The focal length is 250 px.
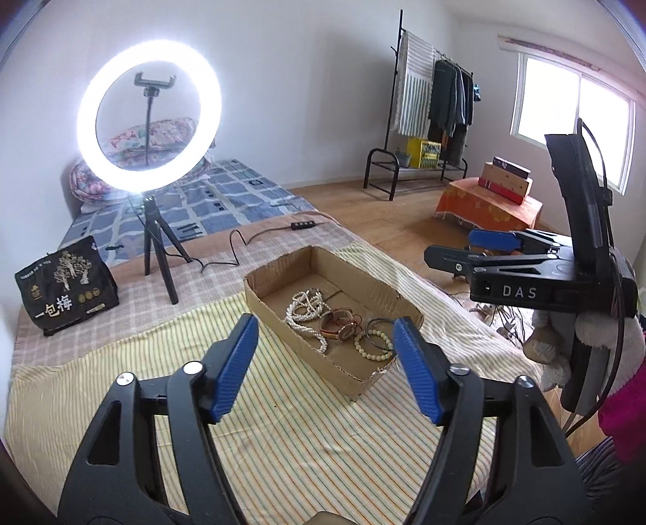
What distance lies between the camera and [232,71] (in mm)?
1216

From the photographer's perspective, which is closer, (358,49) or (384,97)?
(358,49)

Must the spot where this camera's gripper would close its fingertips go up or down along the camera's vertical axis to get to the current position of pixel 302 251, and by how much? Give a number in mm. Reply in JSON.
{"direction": "up", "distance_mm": 41}

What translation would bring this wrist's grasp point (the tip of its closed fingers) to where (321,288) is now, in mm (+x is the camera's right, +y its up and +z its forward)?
(-4, -28, 342)

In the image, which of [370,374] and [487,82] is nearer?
[370,374]

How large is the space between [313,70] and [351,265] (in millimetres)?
1771

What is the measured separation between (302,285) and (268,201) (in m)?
0.527

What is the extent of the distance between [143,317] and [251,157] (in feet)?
5.038

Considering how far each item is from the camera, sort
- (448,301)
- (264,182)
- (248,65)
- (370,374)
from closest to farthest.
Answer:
(370,374)
(448,301)
(264,182)
(248,65)

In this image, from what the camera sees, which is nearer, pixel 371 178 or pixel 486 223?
pixel 486 223

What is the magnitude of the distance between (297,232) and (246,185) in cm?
54.6

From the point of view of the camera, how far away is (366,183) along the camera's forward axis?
210.8cm

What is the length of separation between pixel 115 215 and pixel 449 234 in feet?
6.074

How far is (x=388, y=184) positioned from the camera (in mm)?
2268

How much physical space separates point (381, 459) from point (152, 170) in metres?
0.545

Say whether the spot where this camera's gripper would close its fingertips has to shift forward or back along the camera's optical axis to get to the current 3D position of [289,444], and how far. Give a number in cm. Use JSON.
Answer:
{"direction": "forward", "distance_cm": 10.3}

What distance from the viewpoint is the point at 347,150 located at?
6.876 ft

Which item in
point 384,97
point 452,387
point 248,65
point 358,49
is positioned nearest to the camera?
point 452,387

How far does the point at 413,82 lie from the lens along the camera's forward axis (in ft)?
5.248

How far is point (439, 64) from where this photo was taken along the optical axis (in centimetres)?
161.3

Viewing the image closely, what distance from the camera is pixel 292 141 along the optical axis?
1.768 meters

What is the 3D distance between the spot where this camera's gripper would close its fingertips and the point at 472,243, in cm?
19.1

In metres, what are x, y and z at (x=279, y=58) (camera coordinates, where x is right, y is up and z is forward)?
(-0.311, 1.377, 1.323)

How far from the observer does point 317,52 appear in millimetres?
1426

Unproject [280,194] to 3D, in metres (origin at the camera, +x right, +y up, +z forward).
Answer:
(-0.175, 0.240, 0.968)

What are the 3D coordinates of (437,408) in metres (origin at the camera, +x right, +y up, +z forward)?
(0.037, -0.051, 0.064)

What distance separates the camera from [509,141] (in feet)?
7.328
